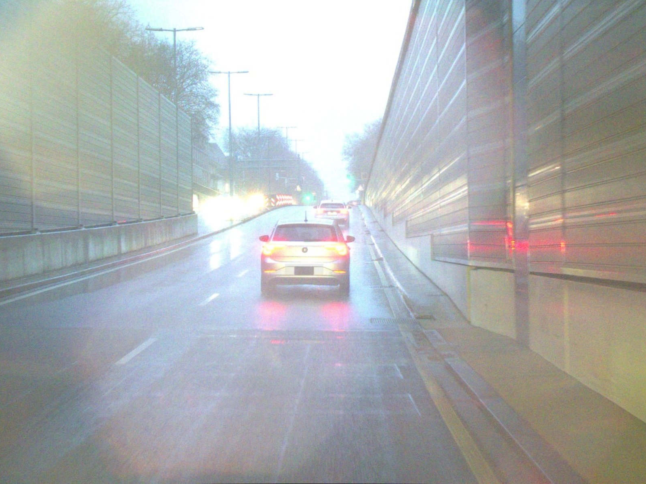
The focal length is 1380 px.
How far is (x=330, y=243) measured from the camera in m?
25.2

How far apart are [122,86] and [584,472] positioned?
32335mm

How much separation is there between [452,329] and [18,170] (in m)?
12.0

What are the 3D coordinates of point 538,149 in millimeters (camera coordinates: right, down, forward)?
(2388, -1013, 15325)

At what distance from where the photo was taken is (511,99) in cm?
1712

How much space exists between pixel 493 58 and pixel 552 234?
176 inches

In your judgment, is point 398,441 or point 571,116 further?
point 571,116

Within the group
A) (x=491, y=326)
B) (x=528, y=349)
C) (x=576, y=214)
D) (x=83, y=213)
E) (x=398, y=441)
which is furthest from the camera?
(x=83, y=213)

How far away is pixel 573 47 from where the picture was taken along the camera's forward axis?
42.8 ft

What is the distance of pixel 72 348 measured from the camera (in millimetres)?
15603

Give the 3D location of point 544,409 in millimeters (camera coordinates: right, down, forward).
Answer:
(1770, 1330, 11082)

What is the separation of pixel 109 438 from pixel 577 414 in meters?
3.63

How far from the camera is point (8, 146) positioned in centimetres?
2639

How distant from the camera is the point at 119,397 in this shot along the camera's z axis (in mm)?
11805

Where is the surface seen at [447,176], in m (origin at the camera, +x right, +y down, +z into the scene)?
(2.39, -1.23, 26.47)

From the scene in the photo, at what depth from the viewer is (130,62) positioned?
1594 inches

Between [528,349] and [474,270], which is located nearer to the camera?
[528,349]

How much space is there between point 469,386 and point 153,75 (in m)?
33.7

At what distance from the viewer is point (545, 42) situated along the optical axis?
14647 mm

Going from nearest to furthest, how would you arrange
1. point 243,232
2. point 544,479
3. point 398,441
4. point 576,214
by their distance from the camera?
1. point 544,479
2. point 398,441
3. point 576,214
4. point 243,232

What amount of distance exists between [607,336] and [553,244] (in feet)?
9.76

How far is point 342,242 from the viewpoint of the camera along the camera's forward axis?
25367mm

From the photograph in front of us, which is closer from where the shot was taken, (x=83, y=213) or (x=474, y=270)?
(x=474, y=270)
